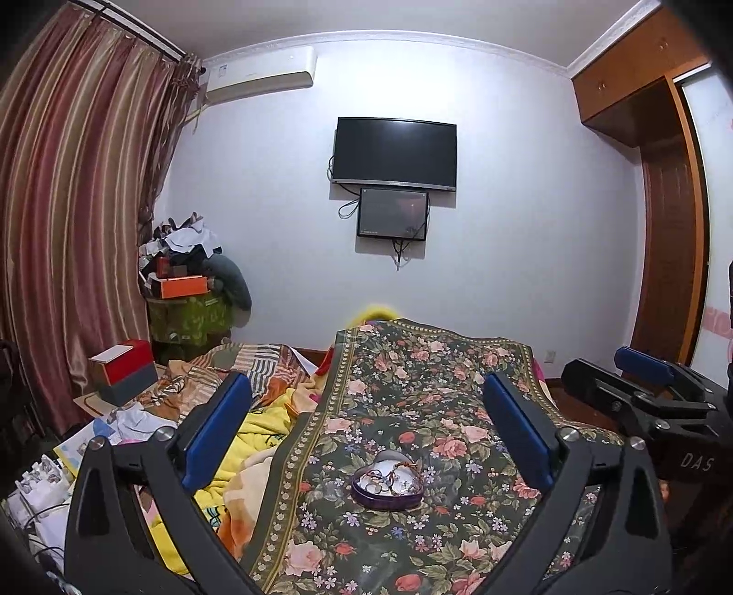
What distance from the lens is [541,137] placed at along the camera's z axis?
1460 millimetres

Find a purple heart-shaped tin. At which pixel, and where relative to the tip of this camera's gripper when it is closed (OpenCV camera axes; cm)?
(387,497), offset (2.6, 23.0, 16.8)

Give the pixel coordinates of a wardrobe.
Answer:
(664, 206)

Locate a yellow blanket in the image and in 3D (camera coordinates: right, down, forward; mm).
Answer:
[261, 435], at (-220, 291, 503)

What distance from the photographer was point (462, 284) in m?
1.670

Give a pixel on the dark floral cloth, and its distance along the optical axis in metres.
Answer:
(412, 389), 0.766 metres

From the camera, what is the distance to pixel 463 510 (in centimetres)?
29.8

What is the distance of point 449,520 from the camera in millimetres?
277

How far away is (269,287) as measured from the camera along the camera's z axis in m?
1.757

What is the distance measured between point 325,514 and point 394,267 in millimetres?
1488

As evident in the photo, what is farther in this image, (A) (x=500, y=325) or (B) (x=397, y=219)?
(A) (x=500, y=325)

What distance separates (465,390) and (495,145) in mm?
1552

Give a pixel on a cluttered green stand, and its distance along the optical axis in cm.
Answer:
(188, 316), 134.2 cm

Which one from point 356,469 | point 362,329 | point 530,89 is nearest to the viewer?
point 356,469

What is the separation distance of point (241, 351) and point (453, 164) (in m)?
1.513

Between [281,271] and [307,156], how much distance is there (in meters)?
0.759

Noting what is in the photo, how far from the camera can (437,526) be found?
267mm

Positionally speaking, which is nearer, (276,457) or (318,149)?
(276,457)

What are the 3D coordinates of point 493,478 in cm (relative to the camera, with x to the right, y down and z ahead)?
(20.0, 29.2, 34.7)

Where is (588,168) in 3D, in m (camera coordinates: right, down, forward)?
(1.639, -0.946, 1.457)

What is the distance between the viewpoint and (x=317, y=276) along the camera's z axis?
5.664 feet

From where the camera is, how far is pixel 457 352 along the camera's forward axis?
36.63 inches
